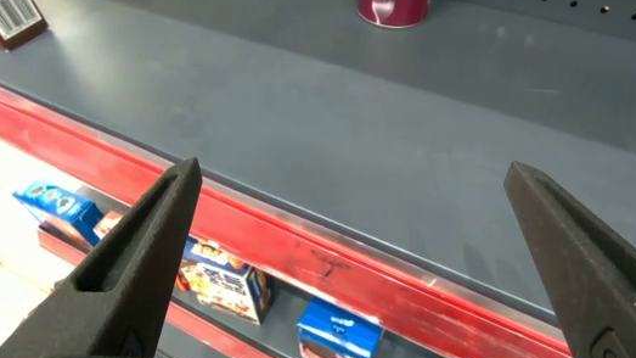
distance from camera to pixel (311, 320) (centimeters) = 43.5
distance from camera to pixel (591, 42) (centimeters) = 34.4
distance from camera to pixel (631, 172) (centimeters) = 25.4
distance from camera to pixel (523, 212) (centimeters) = 11.2
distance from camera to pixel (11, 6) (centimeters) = 34.7
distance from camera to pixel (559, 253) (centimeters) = 9.4
